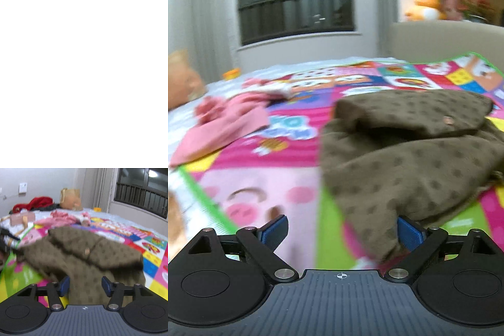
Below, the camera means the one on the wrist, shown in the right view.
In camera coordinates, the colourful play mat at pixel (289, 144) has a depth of 11.9 inches.
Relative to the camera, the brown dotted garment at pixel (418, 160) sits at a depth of 7.4 inches.
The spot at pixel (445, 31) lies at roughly 27.5 inches from the camera.
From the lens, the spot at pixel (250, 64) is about 74.2 inches away.
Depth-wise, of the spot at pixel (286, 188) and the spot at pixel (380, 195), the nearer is the spot at pixel (380, 195).
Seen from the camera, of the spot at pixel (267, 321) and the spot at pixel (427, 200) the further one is the spot at pixel (427, 200).
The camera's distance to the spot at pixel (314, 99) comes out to 17.2 inches.
